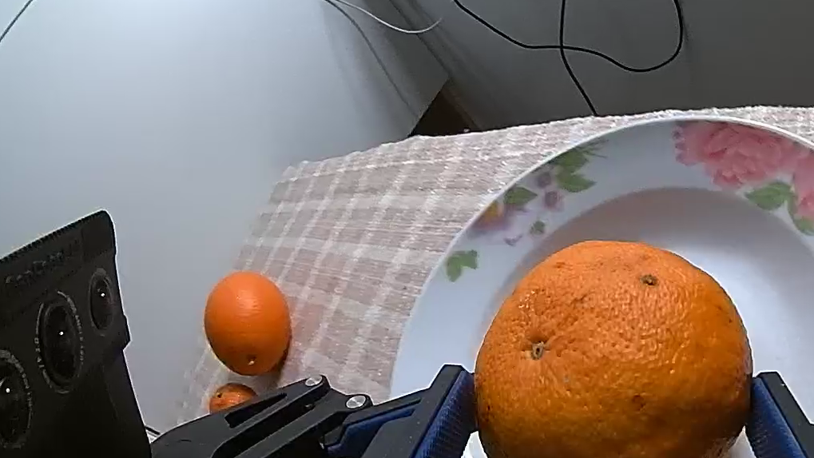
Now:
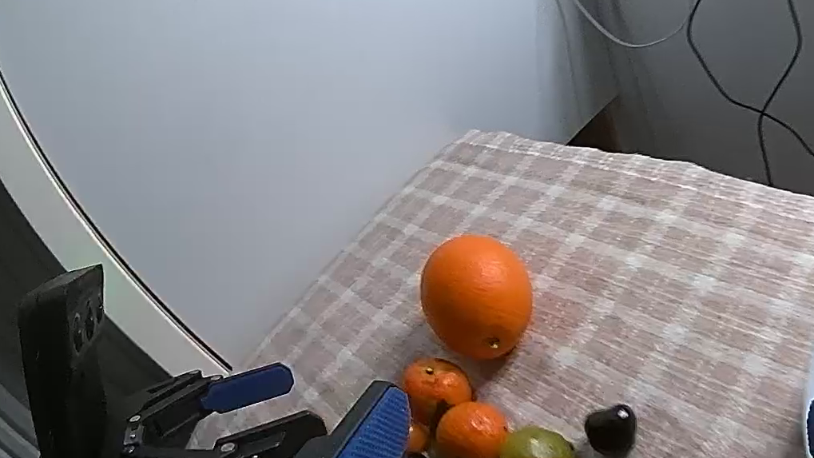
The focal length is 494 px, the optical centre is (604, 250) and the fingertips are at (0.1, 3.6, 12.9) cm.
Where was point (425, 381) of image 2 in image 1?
[217, 404]
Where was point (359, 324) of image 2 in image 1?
[212, 370]
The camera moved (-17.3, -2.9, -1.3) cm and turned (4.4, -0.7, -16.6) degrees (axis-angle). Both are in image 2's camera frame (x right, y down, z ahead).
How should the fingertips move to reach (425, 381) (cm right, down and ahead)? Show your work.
Same point in image 1: (217, 404)
Lens distortion: too large to triangulate
Depth ≈ 24.5 cm
Right of the camera ≈ -9.6 cm
Down from the camera ≈ 7.0 cm
Offset = (right, down, depth) − fingertips = (-9.6, 7.0, 24.5) − (0.1, 3.6, 12.9) = (-9.7, 3.4, 11.6) cm
Between the fingers? no
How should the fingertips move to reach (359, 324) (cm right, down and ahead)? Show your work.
Same point in image 1: (212, 370)
Lens distortion: too large to triangulate
Depth ≈ 32.8 cm
Right of the camera ≈ -18.1 cm
Down from the camera ≈ 5.5 cm
Offset = (right, down, depth) − fingertips = (-18.1, 5.5, 32.8) − (0.1, 3.6, 12.9) = (-18.2, 1.9, 19.9) cm
Between the fingers? no
